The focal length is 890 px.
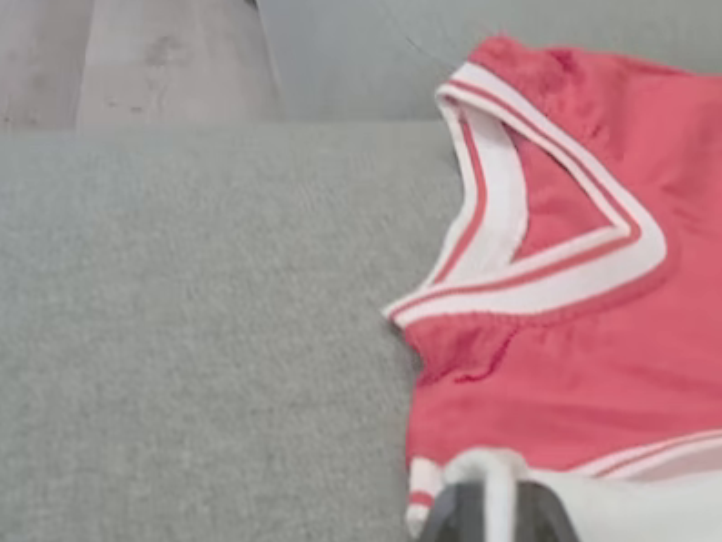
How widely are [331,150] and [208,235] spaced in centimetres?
8.3

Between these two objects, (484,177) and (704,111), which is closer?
(484,177)

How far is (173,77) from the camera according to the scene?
1447 mm

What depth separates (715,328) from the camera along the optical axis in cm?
23.4

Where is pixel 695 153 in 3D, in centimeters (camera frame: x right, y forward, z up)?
(12.5, 33.2, 4.4)

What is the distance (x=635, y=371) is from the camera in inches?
8.58

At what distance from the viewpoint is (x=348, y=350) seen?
9.46 inches

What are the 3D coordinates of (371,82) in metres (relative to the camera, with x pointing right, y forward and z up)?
(0.011, 0.656, 0.128)

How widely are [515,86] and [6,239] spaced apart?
0.617 feet

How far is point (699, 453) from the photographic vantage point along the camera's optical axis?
0.594 feet

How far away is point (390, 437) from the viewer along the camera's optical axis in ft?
0.692

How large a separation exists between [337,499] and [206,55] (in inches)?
55.67

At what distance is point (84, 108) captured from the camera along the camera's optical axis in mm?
1339

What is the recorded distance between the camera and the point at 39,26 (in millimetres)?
1598

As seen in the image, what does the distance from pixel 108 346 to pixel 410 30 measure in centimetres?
45.4

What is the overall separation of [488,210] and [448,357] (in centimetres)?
8.8

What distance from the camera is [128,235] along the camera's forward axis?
29.6 centimetres

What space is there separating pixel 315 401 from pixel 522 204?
0.371 ft

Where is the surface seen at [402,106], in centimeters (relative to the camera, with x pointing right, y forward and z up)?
(3.0, 62.4, 10.7)
